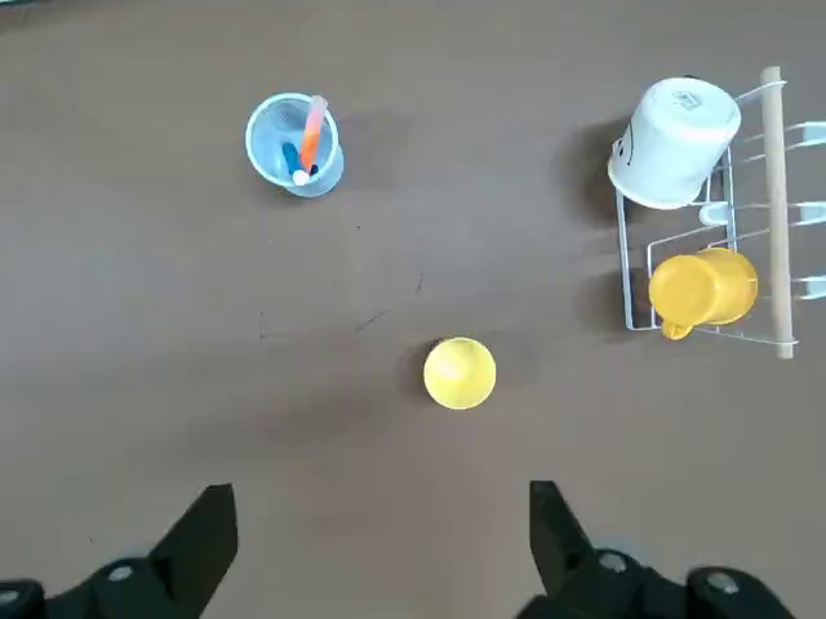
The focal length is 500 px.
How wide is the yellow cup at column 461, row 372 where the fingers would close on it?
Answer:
approx. 0.077 m
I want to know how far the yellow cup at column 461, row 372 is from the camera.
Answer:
approx. 0.545 m
